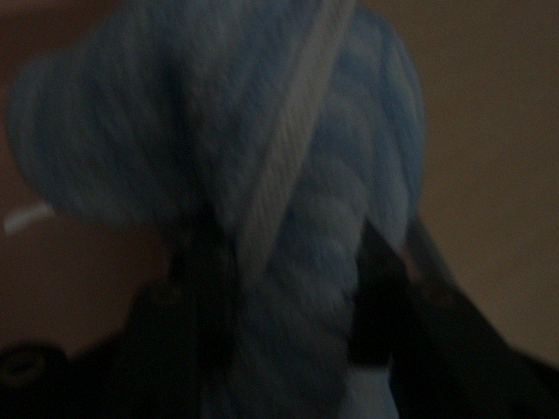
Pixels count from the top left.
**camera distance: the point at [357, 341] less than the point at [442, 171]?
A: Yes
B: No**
A

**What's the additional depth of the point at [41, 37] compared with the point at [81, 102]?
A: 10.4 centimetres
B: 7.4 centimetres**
A

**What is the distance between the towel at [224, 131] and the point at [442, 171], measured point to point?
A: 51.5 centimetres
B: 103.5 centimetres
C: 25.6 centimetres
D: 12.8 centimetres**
C

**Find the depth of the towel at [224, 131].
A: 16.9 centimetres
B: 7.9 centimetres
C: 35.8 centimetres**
B

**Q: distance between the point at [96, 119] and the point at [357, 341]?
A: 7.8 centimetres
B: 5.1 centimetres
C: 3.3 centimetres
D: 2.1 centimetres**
A

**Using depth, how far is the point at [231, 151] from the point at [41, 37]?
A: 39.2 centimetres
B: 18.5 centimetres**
B

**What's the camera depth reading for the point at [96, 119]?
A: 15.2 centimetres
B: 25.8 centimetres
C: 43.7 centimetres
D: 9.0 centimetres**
D

